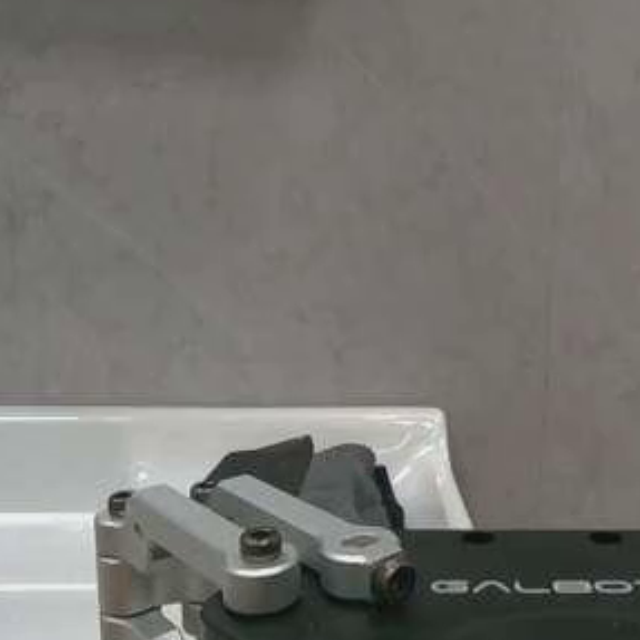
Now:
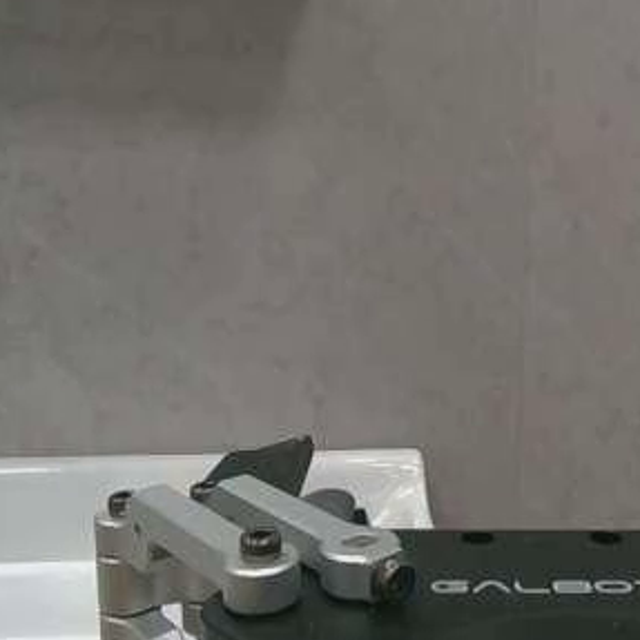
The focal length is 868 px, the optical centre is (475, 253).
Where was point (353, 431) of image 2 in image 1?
[373, 386]
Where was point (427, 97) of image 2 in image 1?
[454, 43]
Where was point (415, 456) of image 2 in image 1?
[437, 414]
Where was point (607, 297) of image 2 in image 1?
[638, 256]
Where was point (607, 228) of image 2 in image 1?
[639, 183]
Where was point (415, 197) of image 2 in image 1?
[441, 147]
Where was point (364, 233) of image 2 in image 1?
[388, 183]
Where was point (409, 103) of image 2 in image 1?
[436, 49]
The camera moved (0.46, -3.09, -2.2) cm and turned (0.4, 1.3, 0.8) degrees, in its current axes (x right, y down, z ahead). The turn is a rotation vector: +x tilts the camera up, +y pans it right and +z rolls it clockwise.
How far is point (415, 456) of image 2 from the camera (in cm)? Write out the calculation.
In image 1: (437, 414)
Lens distortion: small
Corrected for the turn = (437, 414) rotated by (-0.4, -1.3, -0.8) degrees = (419, 421)
Shift in y = 421 - 456 = -35 px
Pixels from centre = 421 - 253 = 168 px
Depth = (focal length × move down - pixels from centre × move ahead) / shift = (868 × (-3.09) - 168 × (-2.2)) / (-35) = (-2682.12 - (-369.6)) / (-35) = -2312.52 / (-35) = 66.1 cm
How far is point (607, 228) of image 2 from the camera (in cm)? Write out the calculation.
In image 1: (639, 183)
Lens distortion: small
Corrected for the turn = (639, 183) rotated by (-0.4, -1.3, -0.8) degrees = (618, 187)
Shift in y = 187 - 228 = -41 px
Pixels from centre = 187 - 253 = -66 px
Depth = (focal length × move down - pixels from centre × move ahead) / shift = (868 × (-3.09) - (-66) × (-2.2)) / (-41) = (-2682.12 - 145.2) / (-41) = -2827.32 / (-41) = 69.0 cm
